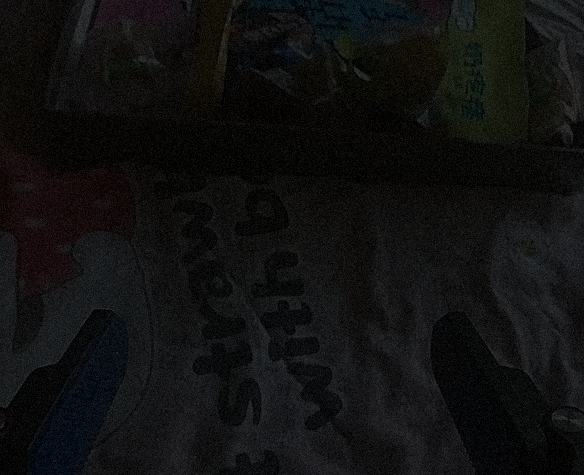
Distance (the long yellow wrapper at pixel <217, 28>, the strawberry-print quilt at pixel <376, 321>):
14.6 cm
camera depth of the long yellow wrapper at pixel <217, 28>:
21.2 cm
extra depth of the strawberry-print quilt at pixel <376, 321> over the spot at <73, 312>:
3.7 cm
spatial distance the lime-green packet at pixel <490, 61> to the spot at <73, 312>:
20.0 cm
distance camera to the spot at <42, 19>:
23.4 cm
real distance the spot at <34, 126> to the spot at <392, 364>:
18.5 cm
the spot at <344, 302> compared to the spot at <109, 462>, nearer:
The spot at <109, 462>
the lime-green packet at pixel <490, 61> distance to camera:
20.2 cm
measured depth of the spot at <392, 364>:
19.5 cm
